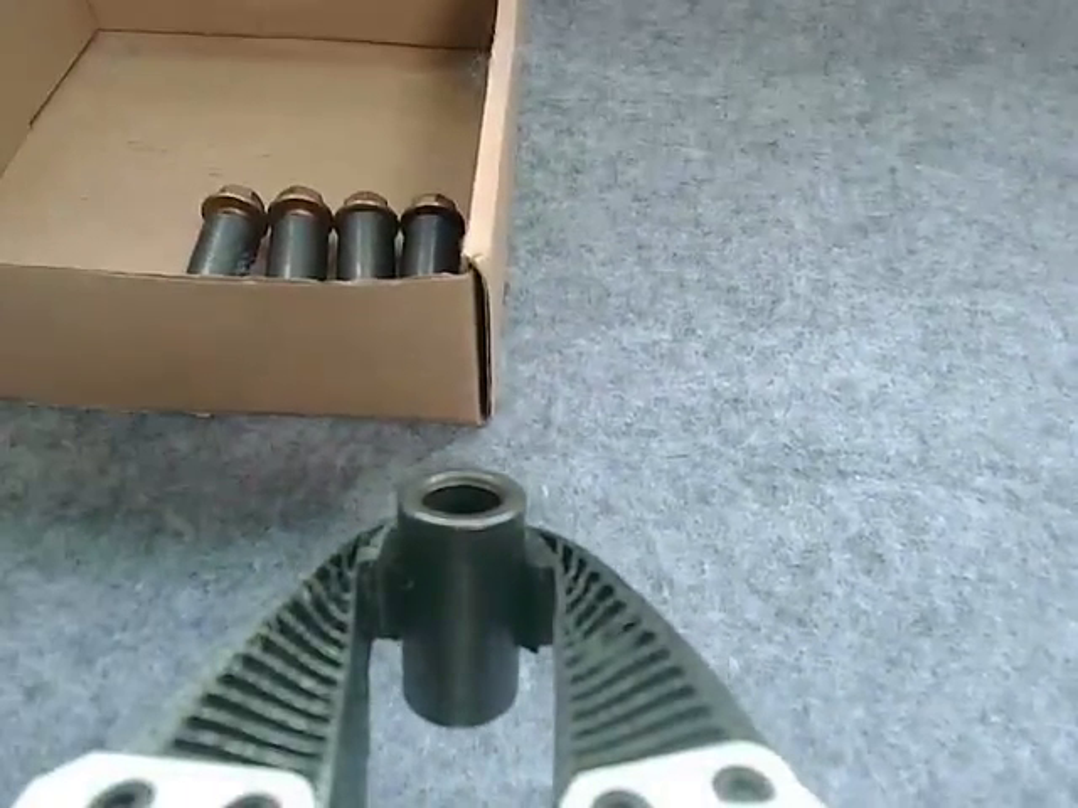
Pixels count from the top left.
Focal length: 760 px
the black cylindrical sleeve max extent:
38 mm
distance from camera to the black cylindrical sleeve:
111 mm
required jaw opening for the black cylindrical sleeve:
17 mm
